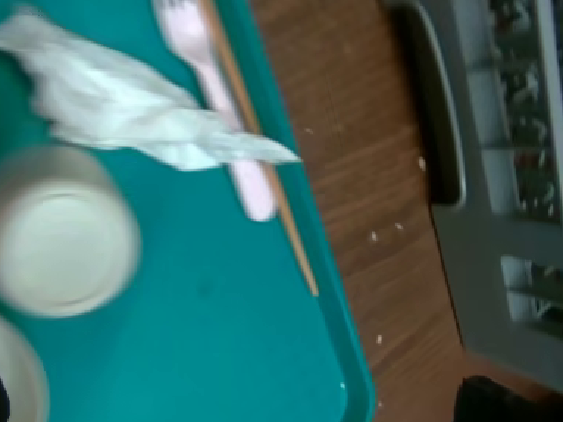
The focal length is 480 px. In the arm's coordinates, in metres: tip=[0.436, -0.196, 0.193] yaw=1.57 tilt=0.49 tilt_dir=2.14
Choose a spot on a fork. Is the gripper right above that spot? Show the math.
Fork: pixel (183, 25)
Going straight down, the gripper lands at: (116, 257)
Error right in the image ~ 0.054 m
Error up in the image ~ 0.108 m
Image right, in the arm's axes = (cos(yaw), sin(yaw)) = (cos(1.57), sin(1.57)) = (0.001, 1.000)
Image up, in the arm's axes = (-sin(yaw), cos(yaw)) = (-1.000, 0.001)
Move = error right * image right + error up * image up = 0.054 * (0.001, 1.000) + 0.108 * (-1.000, 0.001) = (-0.108, 0.054) m
New position = tip + move = (0.436, -0.196) + (-0.108, 0.054) = (0.328, -0.142) m
Distance to move = sqrt((-0.108)**2 + 0.054**2) = 0.121 m
Lined up (within 0.02 m)? 0.121 >= 0.02, so no
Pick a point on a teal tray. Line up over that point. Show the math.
Teal tray: pixel (212, 391)
Going straight down, the gripper lands at: (116, 257)
Error right in the image ~ 0.078 m
Error up in the image ~ -0.125 m
Image right, in the arm's axes = (cos(yaw), sin(yaw)) = (cos(1.57), sin(1.57)) = (0.001, 1.000)
Image up, in the arm's axes = (-sin(yaw), cos(yaw)) = (-1.000, 0.001)
Move = error right * image right + error up * image up = 0.078 * (0.001, 1.000) + (-0.125) * (-1.000, 0.001) = (0.125, 0.078) m
New position = tip + move = (0.436, -0.196) + (0.125, 0.078) = (0.561, -0.118) m
Distance to move = sqrt(0.125**2 + 0.078**2) = 0.147 m
Already lined up (within 0.02 m)? 0.147 >= 0.02, so no
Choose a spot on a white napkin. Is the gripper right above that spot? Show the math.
White napkin: pixel (115, 106)
Going straight down, the gripper lands at: (116, 257)
Error right in the image ~ 0.013 m
Error up in the image ~ 0.063 m
Image right, in the arm's axes = (cos(yaw), sin(yaw)) = (cos(1.57), sin(1.57)) = (0.001, 1.000)
Image up, in the arm's axes = (-sin(yaw), cos(yaw)) = (-1.000, 0.001)
Move = error right * image right + error up * image up = 0.013 * (0.001, 1.000) + 0.063 * (-1.000, 0.001) = (-0.063, 0.013) m
New position = tip + move = (0.436, -0.196) + (-0.063, 0.013) = (0.373, -0.183) m
Distance to move = sqrt((-0.063)**2 + 0.013**2) = 0.064 m
Lined up (within 0.02 m)? 0.064 >= 0.02, so no
